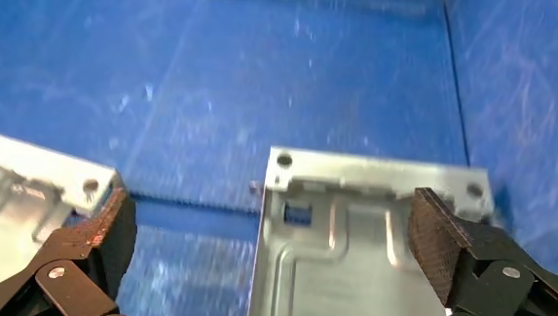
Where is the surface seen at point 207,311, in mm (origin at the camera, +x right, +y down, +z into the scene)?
(-32, 69, 185)

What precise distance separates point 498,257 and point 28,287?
11.5 cm

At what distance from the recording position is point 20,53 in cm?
28.7

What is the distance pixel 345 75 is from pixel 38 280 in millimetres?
235

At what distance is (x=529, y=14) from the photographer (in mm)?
231

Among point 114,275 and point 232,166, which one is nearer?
point 114,275

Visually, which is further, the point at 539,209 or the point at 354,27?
the point at 354,27

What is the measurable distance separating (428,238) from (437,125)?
0.143 meters

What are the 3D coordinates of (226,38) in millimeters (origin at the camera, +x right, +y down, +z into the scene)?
(-38, -85, 306)

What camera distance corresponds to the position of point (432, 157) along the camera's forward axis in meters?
0.250

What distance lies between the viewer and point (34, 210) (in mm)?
211

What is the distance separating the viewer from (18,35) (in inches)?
11.73

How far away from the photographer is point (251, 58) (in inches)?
11.57

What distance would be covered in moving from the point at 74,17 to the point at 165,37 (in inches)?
3.04

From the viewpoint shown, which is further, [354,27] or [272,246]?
[354,27]

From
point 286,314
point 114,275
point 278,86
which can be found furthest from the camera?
point 278,86

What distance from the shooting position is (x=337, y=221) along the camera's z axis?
215 mm

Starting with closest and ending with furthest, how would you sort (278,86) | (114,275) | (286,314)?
1. (114,275)
2. (286,314)
3. (278,86)

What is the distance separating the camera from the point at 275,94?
0.897 feet

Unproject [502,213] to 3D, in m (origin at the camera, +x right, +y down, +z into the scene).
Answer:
(0.107, 0.027, 0.213)

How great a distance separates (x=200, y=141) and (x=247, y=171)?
0.115 ft

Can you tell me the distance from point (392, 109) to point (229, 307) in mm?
158

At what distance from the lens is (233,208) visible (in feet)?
0.718
